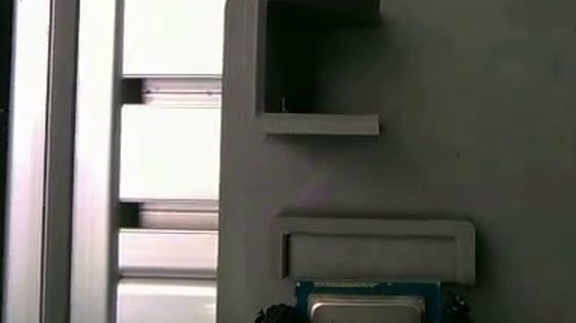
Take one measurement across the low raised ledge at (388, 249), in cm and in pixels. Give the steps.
Physical span ≈ 5.6 cm
Endpoints: (279, 248), (475, 250)
Span in pixels = √((475 − 279)² + (250 − 248)²) = 196 px
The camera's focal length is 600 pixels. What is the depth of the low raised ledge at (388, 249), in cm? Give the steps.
Depth = focal length × physical span / span in pixels = 600 × 5.6 / 196 = 17.1 cm
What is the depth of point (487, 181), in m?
0.18
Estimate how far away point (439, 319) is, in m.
0.15
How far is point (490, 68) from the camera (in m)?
0.18
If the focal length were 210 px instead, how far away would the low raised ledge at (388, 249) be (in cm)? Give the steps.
Depth = focal length × physical span / span in pixels = 210 × 5.6 / 196 = 6.0 cm
